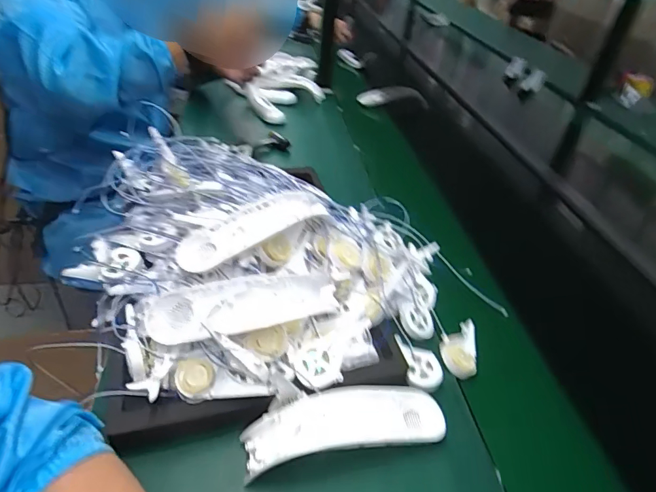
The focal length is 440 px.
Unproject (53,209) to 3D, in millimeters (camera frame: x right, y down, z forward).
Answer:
(-567, -75, 928)

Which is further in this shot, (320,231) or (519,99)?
(519,99)

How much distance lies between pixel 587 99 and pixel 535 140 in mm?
216

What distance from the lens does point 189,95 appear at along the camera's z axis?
46.61 inches

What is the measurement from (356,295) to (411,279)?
0.321 ft

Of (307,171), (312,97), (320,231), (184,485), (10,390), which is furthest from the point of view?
(312,97)

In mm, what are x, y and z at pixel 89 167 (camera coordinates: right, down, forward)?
(-457, -151, 860)

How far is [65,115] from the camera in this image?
0.691m

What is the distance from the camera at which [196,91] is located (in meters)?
1.158

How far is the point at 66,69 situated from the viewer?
635 mm

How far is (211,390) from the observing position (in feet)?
1.374

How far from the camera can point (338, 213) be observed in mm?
587

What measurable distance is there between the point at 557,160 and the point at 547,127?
0.414ft

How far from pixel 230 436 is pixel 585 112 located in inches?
58.78

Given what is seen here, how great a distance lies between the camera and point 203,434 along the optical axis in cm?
42.5

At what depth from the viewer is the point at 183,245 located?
51.5cm

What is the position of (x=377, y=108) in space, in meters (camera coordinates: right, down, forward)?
(0.139, -0.381, 1.216)

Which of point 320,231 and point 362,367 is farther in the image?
point 320,231

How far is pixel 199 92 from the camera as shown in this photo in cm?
116.0

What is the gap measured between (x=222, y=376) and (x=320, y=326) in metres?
0.111

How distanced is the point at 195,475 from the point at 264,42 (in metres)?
1.115

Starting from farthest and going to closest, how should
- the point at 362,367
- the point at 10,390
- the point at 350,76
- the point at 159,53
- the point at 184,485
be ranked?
the point at 350,76 > the point at 159,53 > the point at 362,367 > the point at 184,485 > the point at 10,390
